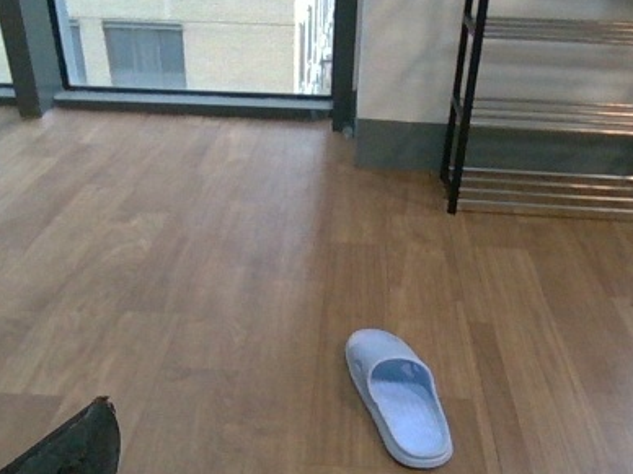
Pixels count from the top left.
Can you measure the silver-barred shoe rack at (606, 33) to the surface at (53, 368)?
About 115.8cm.
Can you measure the surface at (599, 435) to the surface at (185, 337)?
About 56.7cm.
Can you measure the surface at (503, 245) to the surface at (193, 342)?
About 59.3cm.
Can you measure the surface at (243, 238) to the surface at (75, 39)?
About 114.4cm.
depth of the silver-barred shoe rack at (606, 33)
About 128.4cm.
Would you say the surface at (193, 342) or the surface at (599, 435) is farther from the camera?
The surface at (193, 342).
Let me know the depth of the surface at (243, 238).
About 121.4cm.
What depth would a depth sensor at the camera report for the surface at (185, 337)?
About 93.4cm.
